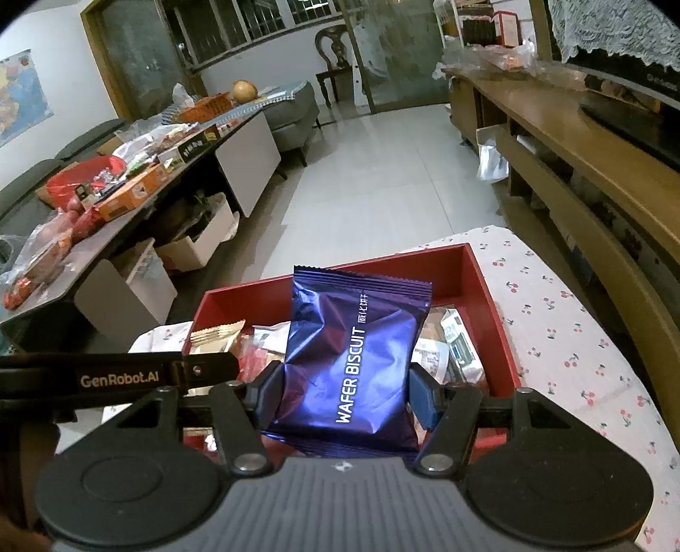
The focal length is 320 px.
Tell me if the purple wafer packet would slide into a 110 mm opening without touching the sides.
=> yes
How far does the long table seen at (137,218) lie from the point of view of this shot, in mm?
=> 549 mm
